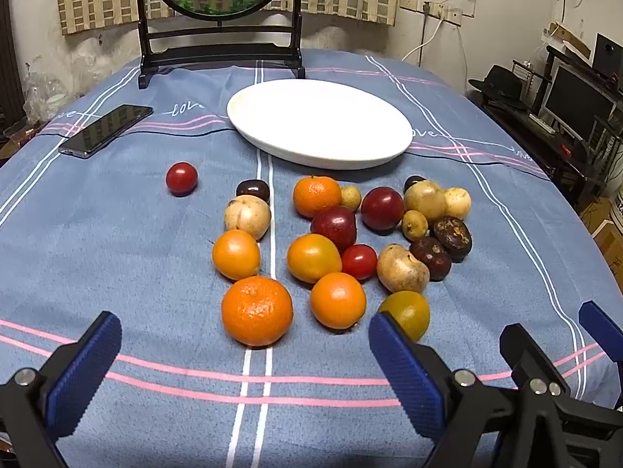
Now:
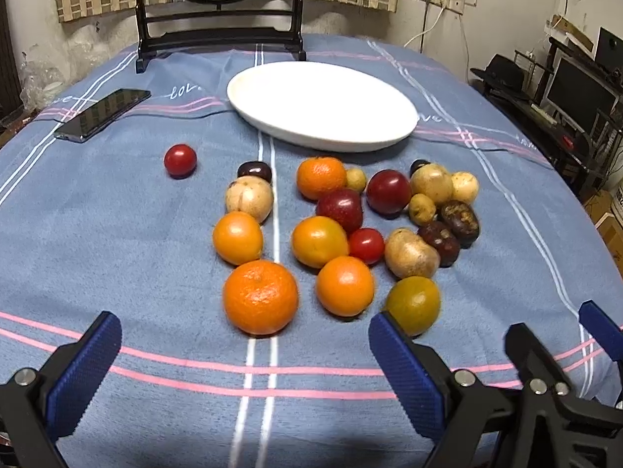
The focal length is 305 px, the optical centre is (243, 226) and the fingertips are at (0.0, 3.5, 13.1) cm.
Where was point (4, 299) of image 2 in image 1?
[11, 309]
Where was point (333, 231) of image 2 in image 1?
[327, 248]
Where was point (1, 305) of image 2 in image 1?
[8, 316]
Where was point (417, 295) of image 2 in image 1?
[406, 309]
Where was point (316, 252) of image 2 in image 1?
[310, 268]
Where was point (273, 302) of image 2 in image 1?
[268, 316]
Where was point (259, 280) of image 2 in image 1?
[255, 295]
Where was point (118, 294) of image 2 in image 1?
[123, 306]
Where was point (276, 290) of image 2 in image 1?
[271, 305]
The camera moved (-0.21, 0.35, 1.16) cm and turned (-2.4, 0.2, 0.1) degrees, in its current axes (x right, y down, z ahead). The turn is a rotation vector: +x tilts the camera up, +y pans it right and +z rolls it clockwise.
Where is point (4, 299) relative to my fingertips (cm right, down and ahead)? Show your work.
Same point in image 1: (11, 309)
Lens distortion: too large to triangulate
Estimated depth ~ 18.4 cm
Right of the camera ~ -19.2 cm
Down from the camera ~ 5.9 cm
Offset = (right, down, depth) - fingertips = (-19.2, 5.9, 18.4) - (0.0, 3.5, 13.1) = (-19.2, 2.4, 5.3) cm
Between the fingers? no
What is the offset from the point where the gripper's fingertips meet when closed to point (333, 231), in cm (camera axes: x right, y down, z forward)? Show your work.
Same point in image 1: (327, 248)
Lens distortion: small
With the camera's turn undone = (327, 248) rotated by (2.4, -0.2, -0.1) degrees = (326, 235)
Parallax in x = 326 - 333 = -7 px, too small to triangulate
Estimated depth ~ 20.4 cm
Right of the camera ~ 6.2 cm
Down from the camera ~ 0.3 cm
Offset = (right, down, depth) - fingertips = (6.2, 0.3, 20.4) - (0.0, 3.5, 13.1) = (6.2, -3.2, 7.3) cm
Between the fingers? no
